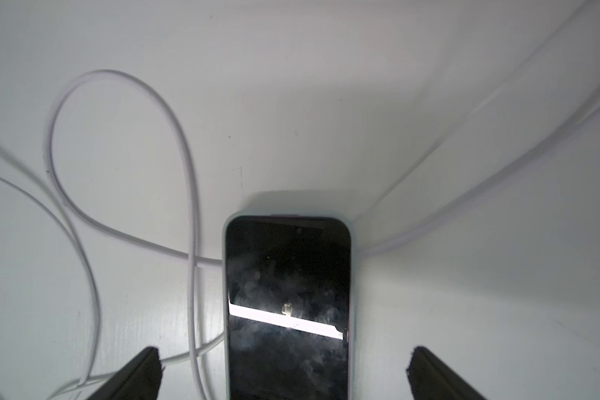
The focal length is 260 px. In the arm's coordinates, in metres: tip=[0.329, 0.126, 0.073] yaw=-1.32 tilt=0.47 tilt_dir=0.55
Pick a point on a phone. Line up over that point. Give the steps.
Phone: at (288, 256)
Where the gripper would land: (298, 311)
Gap right in the image ≈ -0.005 m
Gap up in the image ≈ 0.028 m
Image right, in the arm's axes = (cos(yaw), sin(yaw)) = (cos(-1.32), sin(-1.32)) = (0.248, -0.969)
Image up, in the arm's axes = (-sin(yaw), cos(yaw)) = (0.969, 0.248)
Move = gap right × image right + gap up × image up = -0.005 × (0.248, -0.969) + 0.028 × (0.969, 0.248) = (0.026, 0.012) m
Goal = tip + move = (0.329, 0.126) + (0.026, 0.012) = (0.355, 0.138) m
Length of the move = √(0.026² + 0.012²) = 0.029 m
Lined up to begin with (within 0.02 m)? 0.029 ≥ 0.02, so no
